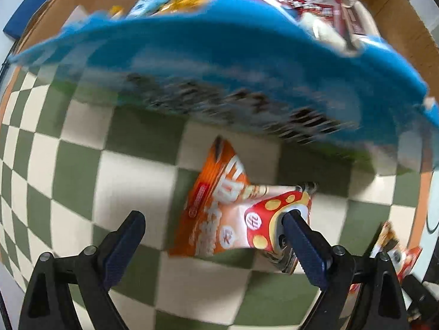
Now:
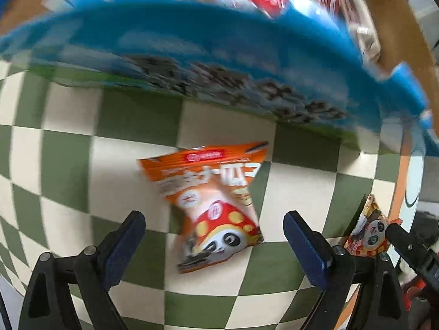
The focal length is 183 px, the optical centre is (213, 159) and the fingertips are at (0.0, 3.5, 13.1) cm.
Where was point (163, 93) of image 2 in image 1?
[168, 114]
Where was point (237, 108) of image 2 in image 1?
[238, 129]
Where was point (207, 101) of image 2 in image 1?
[209, 122]
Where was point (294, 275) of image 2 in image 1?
[297, 308]
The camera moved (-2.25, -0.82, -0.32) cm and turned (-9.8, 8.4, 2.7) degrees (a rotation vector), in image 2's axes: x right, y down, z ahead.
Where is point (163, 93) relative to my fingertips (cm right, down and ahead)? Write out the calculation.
Same point in image 1: (168, 114)
Lens distortion: small
Without the rotation = (168, 114) rotated by (9.8, -8.4, -2.7) degrees = (131, 79)
Shift in x = 131 - 163 = -32 px
Pixels from centre = 131 - 213 = -82 px
Depth = (focal length · move right - pixels from centre · move ahead) / shift = (183 · (-2.25) - (-82) · (-0.32)) / (-32) = (-411.75 - 26.24) / (-32) = -437.99 / (-32) = 13.7 cm
Right of the camera ≈ -4.1 cm
Down from the camera ≈ -5.3 cm
From the fingertips = (right, down, depth) - fingertips = (-4.1, -5.3, 13.7) - (0.0, 3.5, 13.1) = (-4.1, -8.8, 0.6) cm
Is that point where the fingertips would close? no
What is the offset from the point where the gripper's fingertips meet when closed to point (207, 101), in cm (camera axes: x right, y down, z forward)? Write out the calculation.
Same point in image 1: (209, 122)
Lens distortion: small
Without the rotation = (209, 122) rotated by (9.8, -8.4, -2.7) degrees = (178, 88)
Shift in x = 178 - 207 = -29 px
Pixels from centre = 178 - 213 = -35 px
Depth = (focal length · move right - pixels from centre · move ahead) / shift = (183 · (-2.25) - (-35) · (-0.32)) / (-29) = (-411.75 - 11.2) / (-29) = -422.95 / (-29) = 14.6 cm
Right of the camera ≈ -0.5 cm
Down from the camera ≈ -4.8 cm
From the fingertips = (right, down, depth) - fingertips = (-0.5, -4.8, 14.6) - (0.0, 3.5, 13.1) = (-0.5, -8.3, 1.5) cm
Is that point where the fingertips would close? no
